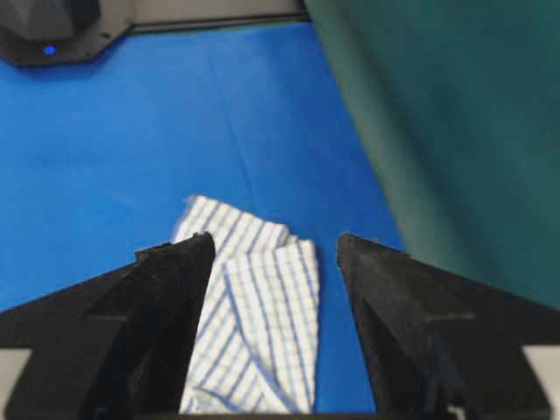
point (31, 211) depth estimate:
565 mm
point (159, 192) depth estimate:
598 mm
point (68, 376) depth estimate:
77 mm
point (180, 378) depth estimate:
120 mm
